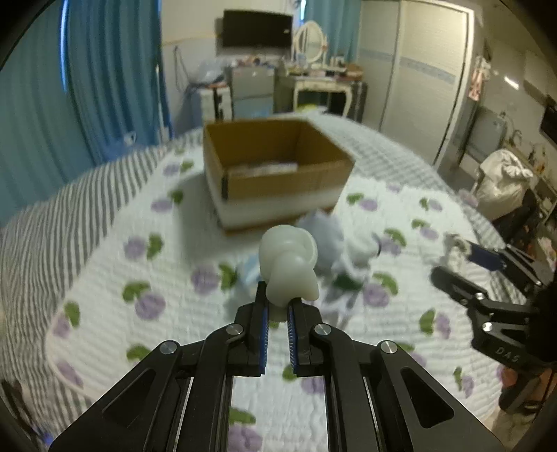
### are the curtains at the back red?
no, they're blue.

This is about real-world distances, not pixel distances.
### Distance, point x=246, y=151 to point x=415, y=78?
About 2324 millimeters apart.

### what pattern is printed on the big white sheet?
it has purple flowers with green leaves.

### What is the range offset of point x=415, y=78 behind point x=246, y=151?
Around 1012 millimeters deeper.

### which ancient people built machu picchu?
the inca built machu picchu.

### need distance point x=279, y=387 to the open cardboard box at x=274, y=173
Roughly 257 millimeters.

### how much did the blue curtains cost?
can't tell from the photo.

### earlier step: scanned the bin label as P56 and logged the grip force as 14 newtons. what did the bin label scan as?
the bin label scanned as P56.

